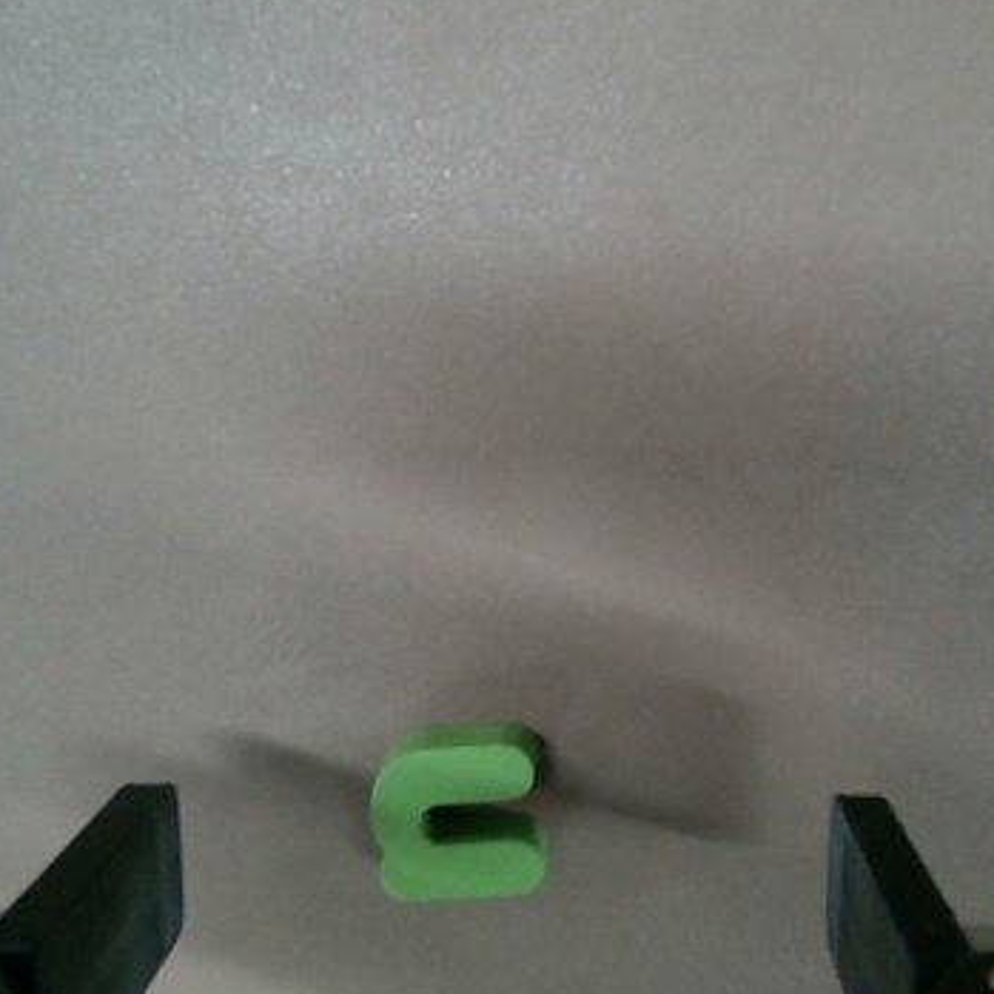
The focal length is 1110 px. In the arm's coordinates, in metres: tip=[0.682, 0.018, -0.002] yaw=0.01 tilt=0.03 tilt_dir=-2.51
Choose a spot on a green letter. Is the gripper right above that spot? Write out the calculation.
Green letter: pixel (459, 810)
Spot straight below the gripper: (506, 845)
Offset right in the image: about -0.007 m
Offset up in the image: about 0.005 m
Image right, in the arm's axes = (cos(yaw), sin(yaw)) = (cos(0.01), sin(0.01)) = (1.000, 0.010)
Image up, in the arm's axes = (-sin(yaw), cos(yaw)) = (-0.010, 1.000)
Move = offset right * image right + offset up * image up = -0.007 * (1.000, 0.010) + 0.005 * (-0.010, 1.000) = (-0.007, 0.005) m
New position = tip + move = (0.682, 0.018) + (-0.007, 0.005) = (0.675, 0.023) m
Length of the move = sqrt((-0.007)^2 + 0.005^2) = 0.009 m
Lined up (within 0.02 m)? 0.009 < 0.02, so yes
